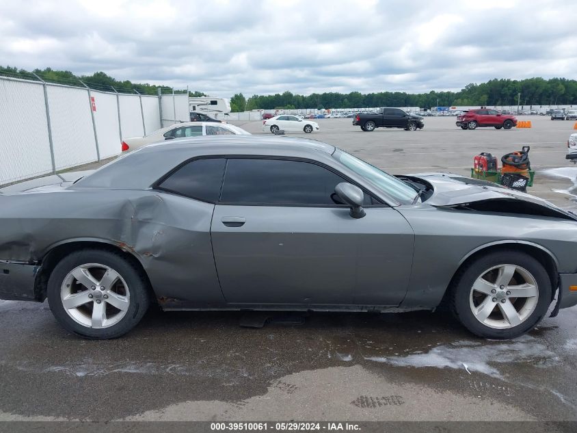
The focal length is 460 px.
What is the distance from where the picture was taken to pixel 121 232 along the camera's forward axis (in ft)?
11.4

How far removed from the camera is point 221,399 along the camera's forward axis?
9.40 feet

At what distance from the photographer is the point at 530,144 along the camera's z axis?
21.1 meters

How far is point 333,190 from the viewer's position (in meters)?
3.54

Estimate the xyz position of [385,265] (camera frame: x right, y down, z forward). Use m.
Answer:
(0.72, 0.36, 3.42)

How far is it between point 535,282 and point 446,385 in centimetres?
112

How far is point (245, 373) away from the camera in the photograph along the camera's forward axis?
3162 mm

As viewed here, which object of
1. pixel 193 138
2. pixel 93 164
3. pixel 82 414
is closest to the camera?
pixel 82 414

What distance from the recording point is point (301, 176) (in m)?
3.58

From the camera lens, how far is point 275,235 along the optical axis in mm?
3377

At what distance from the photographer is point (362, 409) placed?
9.05 ft

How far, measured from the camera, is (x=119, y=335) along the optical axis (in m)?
3.64

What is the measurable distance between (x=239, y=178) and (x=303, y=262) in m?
0.82

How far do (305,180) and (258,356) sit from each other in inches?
53.7

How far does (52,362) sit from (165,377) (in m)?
0.89

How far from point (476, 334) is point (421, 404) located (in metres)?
1.04

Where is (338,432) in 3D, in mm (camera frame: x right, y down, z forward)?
(280, 1204, 2574)

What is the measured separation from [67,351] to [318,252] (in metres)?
2.03

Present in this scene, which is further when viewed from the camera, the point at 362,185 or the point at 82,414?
the point at 362,185

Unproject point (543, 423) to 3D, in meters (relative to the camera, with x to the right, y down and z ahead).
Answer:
(1.45, 1.18, 2.63)

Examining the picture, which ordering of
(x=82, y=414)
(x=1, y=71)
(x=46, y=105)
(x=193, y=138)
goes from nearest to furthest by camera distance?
1. (x=82, y=414)
2. (x=193, y=138)
3. (x=1, y=71)
4. (x=46, y=105)

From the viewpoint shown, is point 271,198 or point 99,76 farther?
point 99,76
